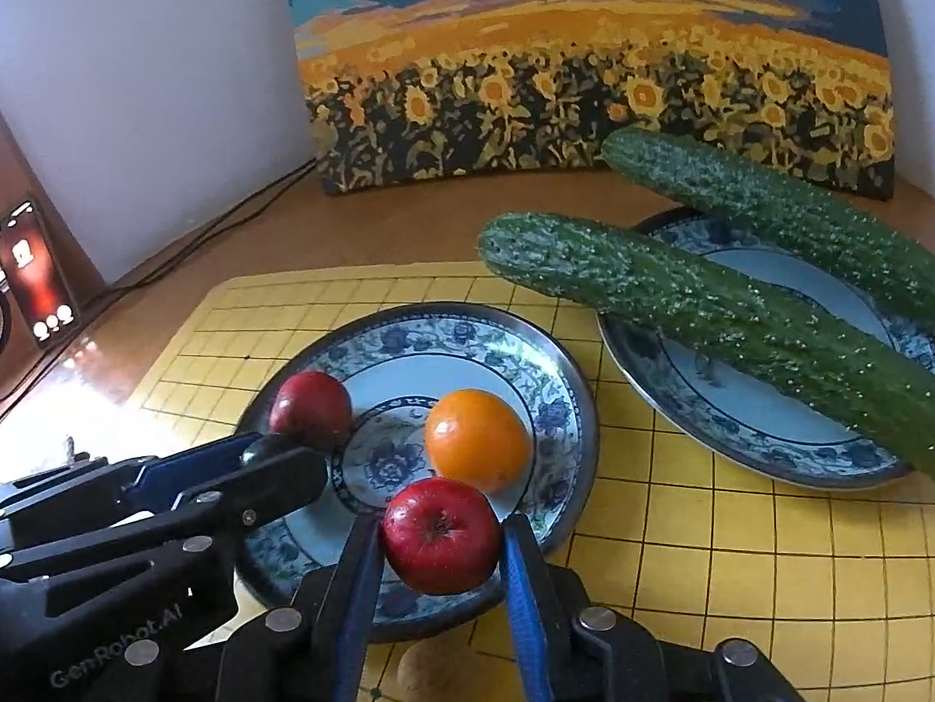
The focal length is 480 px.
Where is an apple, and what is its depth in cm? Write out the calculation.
Position in the image: (312, 407)
Endpoints: (276, 395), (353, 422)
Span in pixels = sqrt((353 - 276)**2 + (422 - 395)**2) = 82 px
True span ~ 3.2 cm
Depth = focal length * true span / span in pixels = 480 * 3.2 / 82 = 18.7 cm
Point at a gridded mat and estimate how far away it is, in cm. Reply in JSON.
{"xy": [753, 584], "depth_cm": 12.0}
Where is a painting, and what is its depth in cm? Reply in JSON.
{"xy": [591, 33], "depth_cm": 25.1}
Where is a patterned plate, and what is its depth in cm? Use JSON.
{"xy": [552, 382], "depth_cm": 17.8}
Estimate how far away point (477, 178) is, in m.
0.34
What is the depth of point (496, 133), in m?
0.32
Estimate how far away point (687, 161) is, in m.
0.19
